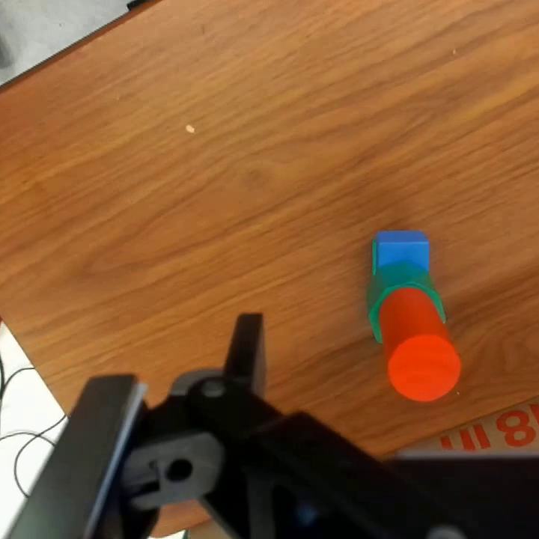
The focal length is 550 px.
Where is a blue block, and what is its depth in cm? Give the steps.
Position in the image: (400, 245)
Endpoints: (373, 252), (429, 252)
Size in pixels = 429 - 373 = 56 px
Physical size ≈ 3.2 cm
Distance = focal length * physical size / size in pixels = 550 * 3.2 / 56 = 31.4 cm
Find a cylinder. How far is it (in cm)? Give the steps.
Position in the image: (424, 364)
Endpoints: (386, 358), (446, 330)
Size in pixels = sqrt((446 - 386)^2 + (358 - 330)^2) = 66 px
Physical size ≈ 2.8 cm
Distance = focal length * physical size / size in pixels = 550 * 2.8 / 66 = 23.3 cm
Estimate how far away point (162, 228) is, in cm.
36.8
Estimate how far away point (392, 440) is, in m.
0.40
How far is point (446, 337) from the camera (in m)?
0.24
